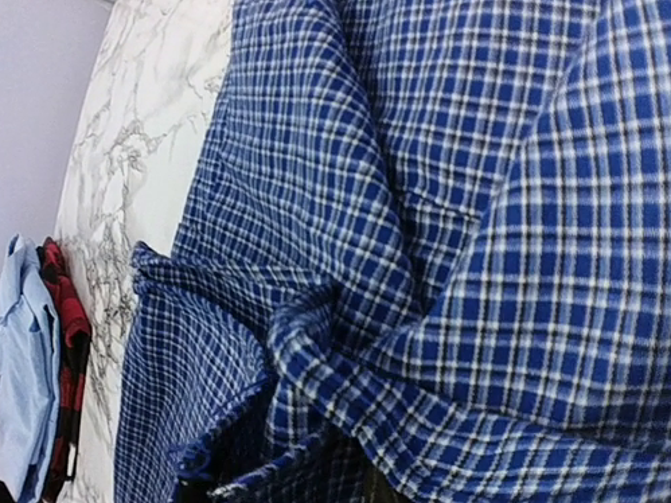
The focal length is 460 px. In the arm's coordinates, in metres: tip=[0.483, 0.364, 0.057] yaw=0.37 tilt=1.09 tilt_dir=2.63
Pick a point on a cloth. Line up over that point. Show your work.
Cloth: pixel (313, 338)
Going straight down, the gripper lands at: (291, 476)
Offset right in the picture ≈ 0.010 m
Offset up in the picture ≈ 0.031 m
Picture right, in the arm's axes = (cos(yaw), sin(yaw)) = (cos(0.37), sin(0.37)) = (0.932, 0.362)
Picture up, in the arm's axes = (-sin(yaw), cos(yaw)) = (-0.362, 0.932)
Move = offset right × picture right + offset up × picture up = 0.010 × (0.932, 0.362) + 0.031 × (-0.362, 0.932) = (-0.002, 0.033) m
New position = tip + move = (0.483, 0.364) + (-0.002, 0.033) = (0.481, 0.397) m
Distance to move = √((-0.002)² + 0.033²) = 0.033 m
Lined up already (within 0.02 m)? 0.033 ≥ 0.02, so no
